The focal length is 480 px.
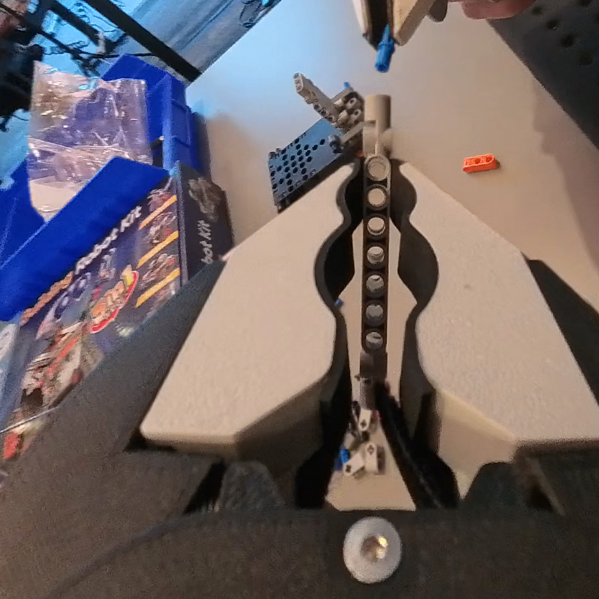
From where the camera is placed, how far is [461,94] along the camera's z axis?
32.5 centimetres

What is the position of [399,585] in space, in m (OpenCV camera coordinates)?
(0.011, 0.027, 0.051)

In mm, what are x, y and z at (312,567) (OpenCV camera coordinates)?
(2, 26, 54)

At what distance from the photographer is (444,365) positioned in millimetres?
73

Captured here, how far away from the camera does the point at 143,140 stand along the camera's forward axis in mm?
564

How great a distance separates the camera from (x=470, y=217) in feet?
0.335

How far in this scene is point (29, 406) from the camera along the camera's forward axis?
1.559 feet

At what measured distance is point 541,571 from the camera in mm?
49

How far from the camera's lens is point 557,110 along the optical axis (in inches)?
10.49

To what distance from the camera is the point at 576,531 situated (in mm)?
51

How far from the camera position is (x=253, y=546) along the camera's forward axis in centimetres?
5.6
